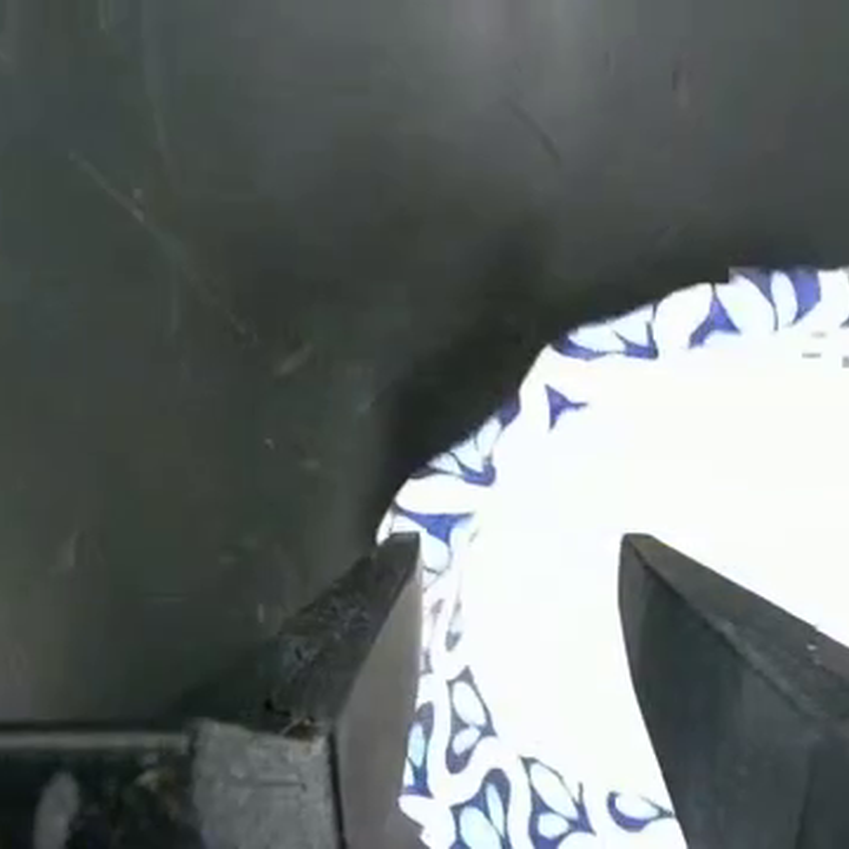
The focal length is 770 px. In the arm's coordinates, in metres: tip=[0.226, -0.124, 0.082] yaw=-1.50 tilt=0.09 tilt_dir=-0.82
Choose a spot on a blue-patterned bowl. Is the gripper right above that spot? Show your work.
Blue-patterned bowl: at (510, 597)
Spot straight below the gripper: (488, 465)
Gap right in the picture ≈ 0.007 m
Gap up in the picture ≈ -0.039 m
Picture right, in the arm's axes = (cos(yaw), sin(yaw)) = (cos(-1.50), sin(-1.50)) = (0.071, -0.997)
Picture up, in the arm's axes = (-sin(yaw), cos(yaw)) = (0.997, 0.071)
Move = gap right × picture right + gap up × picture up = 0.007 × (0.071, -0.997) + (-0.039) × (0.997, 0.071) = (-0.038, -0.010) m
Goal = tip + move = (0.226, -0.124) + (-0.038, -0.010) = (0.188, -0.134) m
Length of the move = √((-0.038)² + (-0.010)²) = 0.039 m
Lined up (within 0.02 m)? 0.039 ≥ 0.02, so no
